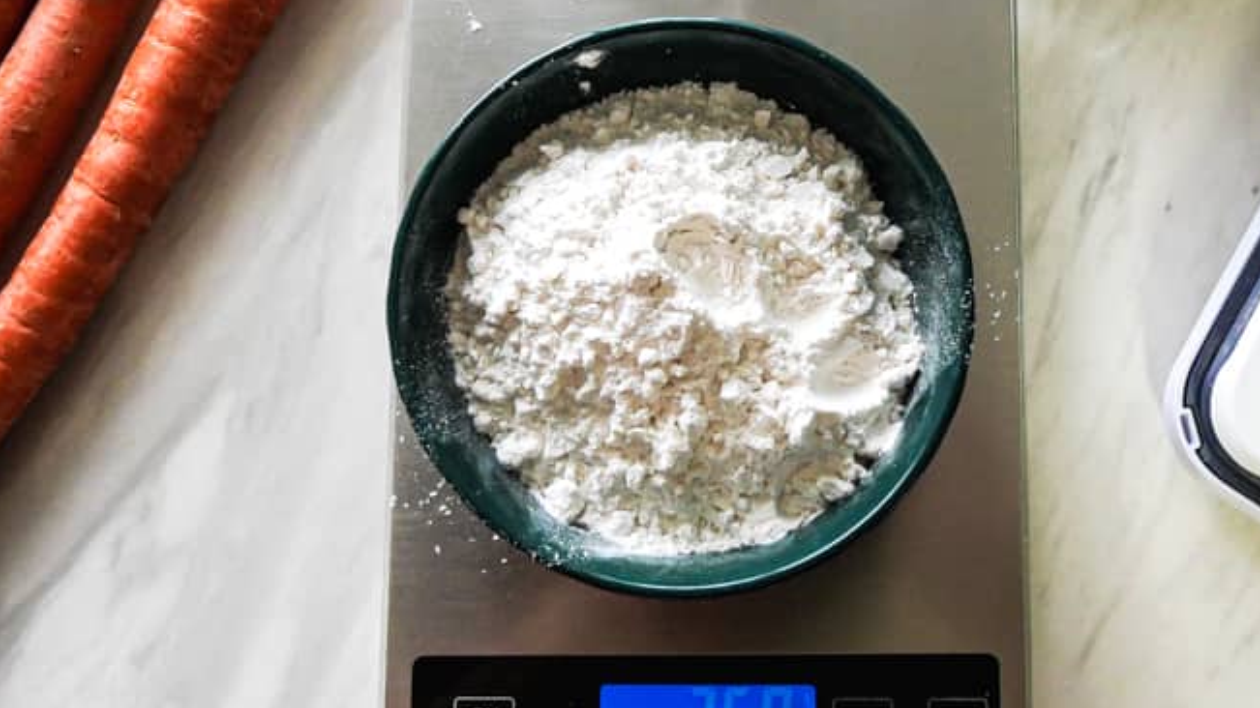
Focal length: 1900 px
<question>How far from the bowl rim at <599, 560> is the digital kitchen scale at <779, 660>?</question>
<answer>2.9 inches</answer>
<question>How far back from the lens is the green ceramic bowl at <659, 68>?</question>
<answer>17.7 inches</answer>
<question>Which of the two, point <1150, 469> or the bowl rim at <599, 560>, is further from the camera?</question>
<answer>Point <1150, 469></answer>
